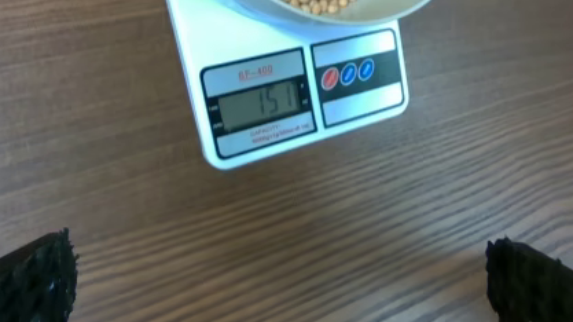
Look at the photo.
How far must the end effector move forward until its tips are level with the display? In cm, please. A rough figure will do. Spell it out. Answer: seventeen centimetres
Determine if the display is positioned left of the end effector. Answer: yes
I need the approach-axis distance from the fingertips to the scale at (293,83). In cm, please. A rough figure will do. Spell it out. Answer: nineteen centimetres
